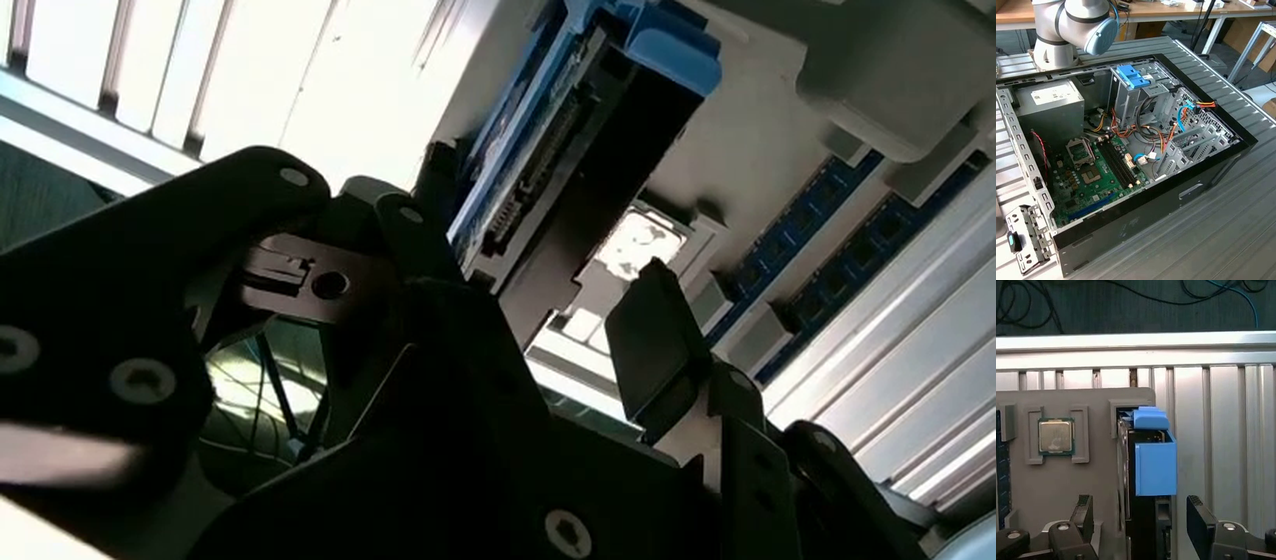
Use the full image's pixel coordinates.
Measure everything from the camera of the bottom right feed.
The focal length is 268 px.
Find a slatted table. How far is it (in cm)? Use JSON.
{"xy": [1260, 439], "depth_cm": 29.7}
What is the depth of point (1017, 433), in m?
0.275
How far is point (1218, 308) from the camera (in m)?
1.148
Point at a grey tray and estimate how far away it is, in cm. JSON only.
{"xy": [1098, 472], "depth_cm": 28.1}
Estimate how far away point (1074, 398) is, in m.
0.279
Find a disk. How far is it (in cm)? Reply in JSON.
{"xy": [1146, 523], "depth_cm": 13.5}
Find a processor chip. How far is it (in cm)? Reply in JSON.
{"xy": [1055, 436], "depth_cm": 26.8}
